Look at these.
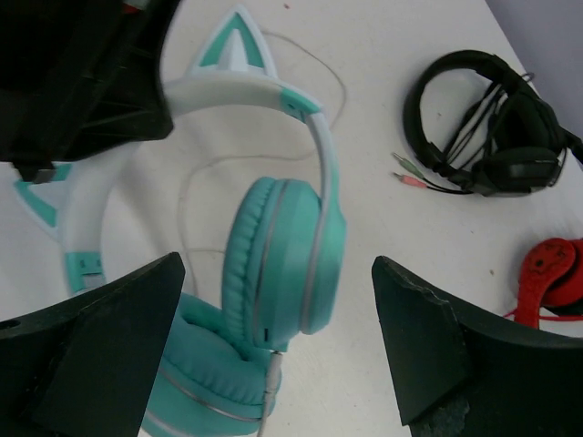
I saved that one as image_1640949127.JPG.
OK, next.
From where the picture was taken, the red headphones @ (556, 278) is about thirty-nine centimetres away.
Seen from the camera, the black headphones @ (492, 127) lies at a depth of forty-four centimetres.
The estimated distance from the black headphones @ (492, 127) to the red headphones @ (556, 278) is nineteen centimetres.
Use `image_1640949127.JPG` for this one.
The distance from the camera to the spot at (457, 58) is forty-two centimetres.
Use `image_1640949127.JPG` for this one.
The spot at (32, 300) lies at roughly thirty-two centimetres from the camera.
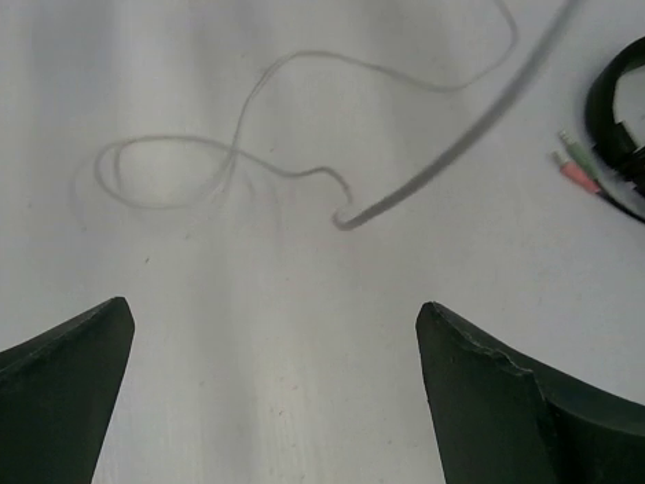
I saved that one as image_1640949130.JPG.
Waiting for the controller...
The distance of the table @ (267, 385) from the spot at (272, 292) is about six centimetres.
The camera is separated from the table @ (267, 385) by thirty-four centimetres.
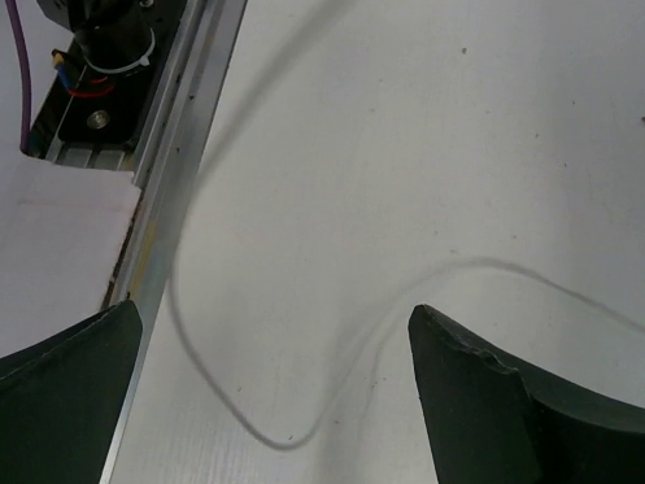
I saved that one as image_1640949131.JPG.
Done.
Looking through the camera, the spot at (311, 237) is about thirty-eight centimetres away.
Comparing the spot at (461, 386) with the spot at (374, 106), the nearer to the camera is the spot at (461, 386).
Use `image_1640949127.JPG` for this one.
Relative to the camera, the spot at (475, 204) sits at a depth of forty-five centimetres.
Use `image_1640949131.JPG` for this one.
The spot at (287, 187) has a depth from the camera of forty centimetres.
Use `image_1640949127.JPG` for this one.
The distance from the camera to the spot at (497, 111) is forty-four centimetres.
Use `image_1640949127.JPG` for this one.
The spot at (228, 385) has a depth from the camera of seventeen centimetres.
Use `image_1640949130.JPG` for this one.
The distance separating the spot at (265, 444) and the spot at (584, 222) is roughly thirty centimetres.
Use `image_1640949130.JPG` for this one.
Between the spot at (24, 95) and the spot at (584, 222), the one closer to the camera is the spot at (24, 95).
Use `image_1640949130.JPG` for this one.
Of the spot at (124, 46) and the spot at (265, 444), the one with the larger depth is the spot at (124, 46).
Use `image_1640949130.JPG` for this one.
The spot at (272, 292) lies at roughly thirty-six centimetres from the camera.
